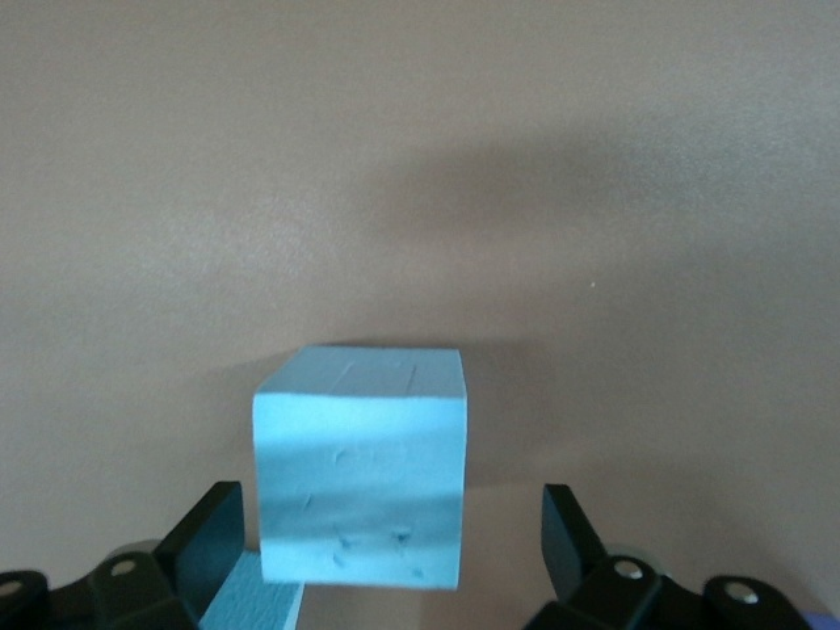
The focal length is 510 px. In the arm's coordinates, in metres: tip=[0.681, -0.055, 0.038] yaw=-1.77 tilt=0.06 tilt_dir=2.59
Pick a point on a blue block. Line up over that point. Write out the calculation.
Blue block: at (360, 458)
Where the gripper would land: (392, 512)
Gap right in the image ≈ -0.007 m
Gap up in the image ≈ 0.027 m
Image right, in the arm's axes = (cos(yaw), sin(yaw)) = (cos(-1.77), sin(-1.77)) = (-0.198, -0.980)
Image up, in the arm's axes = (-sin(yaw), cos(yaw)) = (0.980, -0.198)
Move = gap right × image right + gap up × image up = -0.007 × (-0.198, -0.980) + 0.027 × (0.980, -0.198) = (0.028, 0.002) m
Target = tip + move = (0.681, -0.055) + (0.028, 0.002) = (0.709, -0.053) m
Length of the move = √(0.028² + 0.002²) = 0.028 m
Lined up already (within 0.02 m)? 0.028 ≥ 0.02, so no
